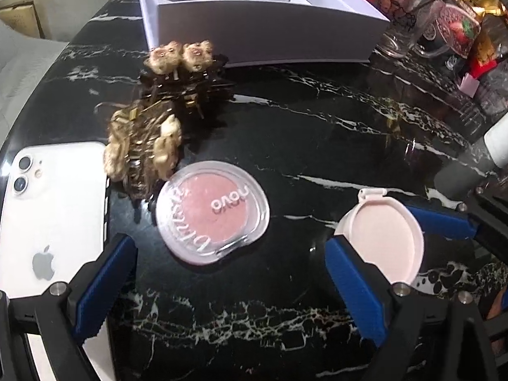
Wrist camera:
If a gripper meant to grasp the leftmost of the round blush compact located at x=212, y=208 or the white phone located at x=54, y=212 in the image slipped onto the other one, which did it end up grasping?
The round blush compact
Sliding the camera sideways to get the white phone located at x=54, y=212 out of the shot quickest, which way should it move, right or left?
Right
